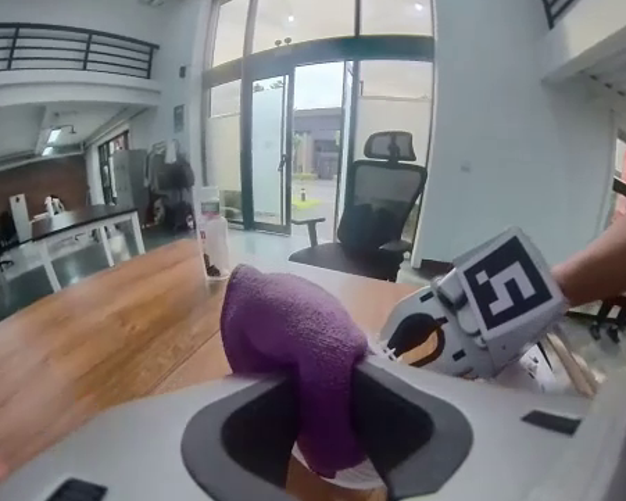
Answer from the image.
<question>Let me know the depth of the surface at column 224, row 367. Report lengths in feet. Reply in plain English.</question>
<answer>Roughly 0.8 ft from the viewpoint.</answer>
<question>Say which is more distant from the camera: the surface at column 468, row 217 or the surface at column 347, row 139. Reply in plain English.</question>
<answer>The surface at column 347, row 139 is more distant.</answer>
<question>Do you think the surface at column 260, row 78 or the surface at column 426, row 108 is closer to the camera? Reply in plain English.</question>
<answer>Going with the surface at column 426, row 108.</answer>
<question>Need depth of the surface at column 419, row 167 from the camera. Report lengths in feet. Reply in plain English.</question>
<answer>I'd estimate 3.5 ft.</answer>
